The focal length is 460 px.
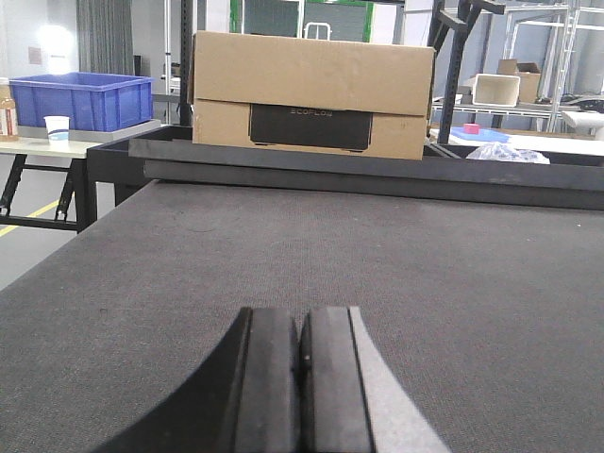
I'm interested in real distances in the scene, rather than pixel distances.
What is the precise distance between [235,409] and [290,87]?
0.844 m

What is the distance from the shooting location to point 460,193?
0.909m

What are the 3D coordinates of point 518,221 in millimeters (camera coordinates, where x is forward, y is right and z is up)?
(808, 394, -27)

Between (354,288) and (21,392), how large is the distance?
0.325 metres

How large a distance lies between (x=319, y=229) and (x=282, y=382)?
62.4cm

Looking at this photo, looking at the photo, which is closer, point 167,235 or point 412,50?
point 167,235

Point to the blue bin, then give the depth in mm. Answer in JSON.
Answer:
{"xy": [80, 99], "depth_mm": 1392}

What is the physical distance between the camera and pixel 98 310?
44.9 centimetres

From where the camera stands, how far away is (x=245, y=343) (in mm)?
96

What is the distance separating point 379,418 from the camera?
0.078 meters

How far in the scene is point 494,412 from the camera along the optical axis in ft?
1.136

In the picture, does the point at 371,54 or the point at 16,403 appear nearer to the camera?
the point at 16,403

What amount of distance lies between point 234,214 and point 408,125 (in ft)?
1.266

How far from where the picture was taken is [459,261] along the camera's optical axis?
618 mm

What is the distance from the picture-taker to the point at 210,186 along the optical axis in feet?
2.966

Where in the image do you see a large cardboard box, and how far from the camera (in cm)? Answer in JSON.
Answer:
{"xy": [311, 94], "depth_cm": 88.5}

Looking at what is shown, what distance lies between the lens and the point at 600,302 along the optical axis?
529 millimetres

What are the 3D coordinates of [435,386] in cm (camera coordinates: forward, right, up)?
(37.0, 11.5, -14.2)

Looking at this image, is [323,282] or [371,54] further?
[371,54]
